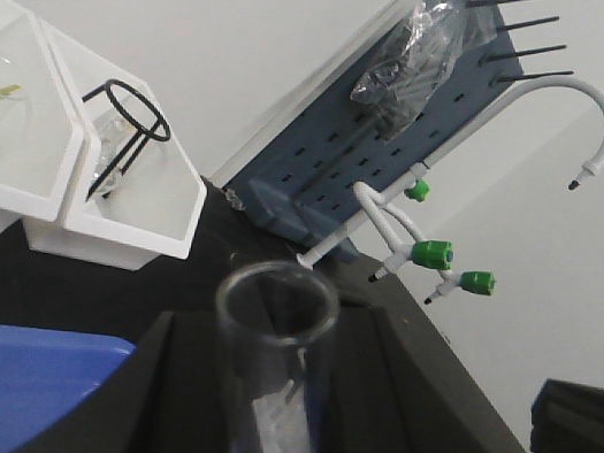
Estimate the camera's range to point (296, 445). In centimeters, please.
Maybe 8.8 cm.
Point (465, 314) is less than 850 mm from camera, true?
no
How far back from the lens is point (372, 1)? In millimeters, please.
Looks like 843 mm.
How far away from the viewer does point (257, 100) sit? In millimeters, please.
880 mm.
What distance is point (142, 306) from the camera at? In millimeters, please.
Close to 563 mm.
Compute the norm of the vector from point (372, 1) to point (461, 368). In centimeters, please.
About 100.6 cm.
